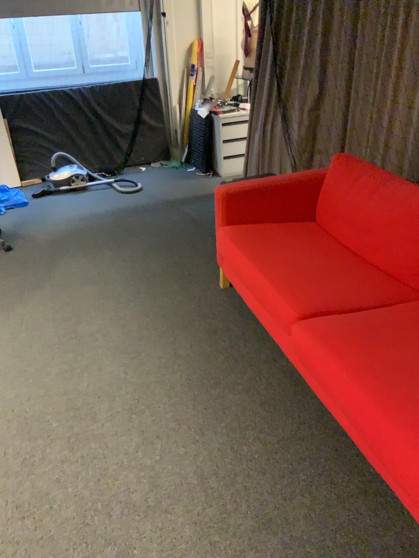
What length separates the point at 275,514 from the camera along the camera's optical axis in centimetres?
153

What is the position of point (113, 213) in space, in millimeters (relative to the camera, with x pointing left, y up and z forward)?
(822, 514, 4031)

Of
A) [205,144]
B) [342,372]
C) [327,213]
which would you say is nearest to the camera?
[342,372]

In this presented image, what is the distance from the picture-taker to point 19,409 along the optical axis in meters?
2.00

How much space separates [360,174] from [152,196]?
7.83 feet

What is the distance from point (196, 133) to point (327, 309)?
3.56 metres

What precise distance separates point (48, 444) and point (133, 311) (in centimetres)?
96

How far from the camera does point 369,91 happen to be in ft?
9.10

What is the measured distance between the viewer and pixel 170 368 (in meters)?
2.20

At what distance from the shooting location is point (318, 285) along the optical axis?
202 cm

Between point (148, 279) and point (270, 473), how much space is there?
159 centimetres

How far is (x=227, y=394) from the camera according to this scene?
79.9 inches

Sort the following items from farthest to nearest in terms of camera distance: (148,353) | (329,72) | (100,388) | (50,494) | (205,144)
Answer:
(205,144), (329,72), (148,353), (100,388), (50,494)

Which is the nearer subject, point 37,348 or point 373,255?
point 373,255

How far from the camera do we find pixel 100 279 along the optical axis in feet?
9.86

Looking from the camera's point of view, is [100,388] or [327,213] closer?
[100,388]

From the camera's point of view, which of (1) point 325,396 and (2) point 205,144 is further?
(2) point 205,144

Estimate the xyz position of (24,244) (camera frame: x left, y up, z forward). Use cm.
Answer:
(141, 22, 355)

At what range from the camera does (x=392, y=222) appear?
2.13 metres

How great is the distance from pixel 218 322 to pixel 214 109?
290 cm

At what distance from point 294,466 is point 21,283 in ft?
6.90

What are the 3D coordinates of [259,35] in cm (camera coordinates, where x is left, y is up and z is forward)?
(-39, 179, 351)

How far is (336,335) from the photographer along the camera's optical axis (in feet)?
5.59
